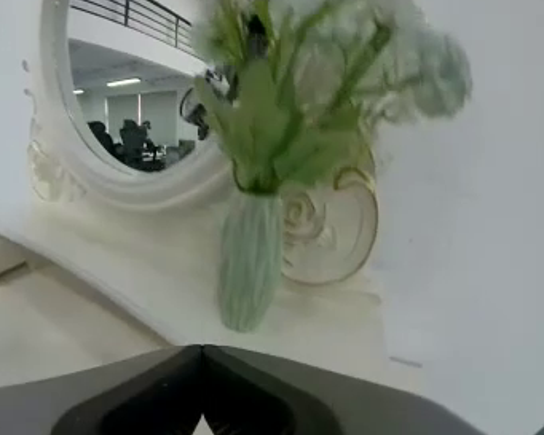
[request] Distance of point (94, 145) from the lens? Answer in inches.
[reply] about 13.6 inches
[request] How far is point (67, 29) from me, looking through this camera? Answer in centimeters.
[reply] about 28.8 centimeters
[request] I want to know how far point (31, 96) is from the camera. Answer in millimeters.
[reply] about 329 millimeters
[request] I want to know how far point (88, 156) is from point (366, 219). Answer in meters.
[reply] about 0.443 meters
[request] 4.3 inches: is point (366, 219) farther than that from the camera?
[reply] yes
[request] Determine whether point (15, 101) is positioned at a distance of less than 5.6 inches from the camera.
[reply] no
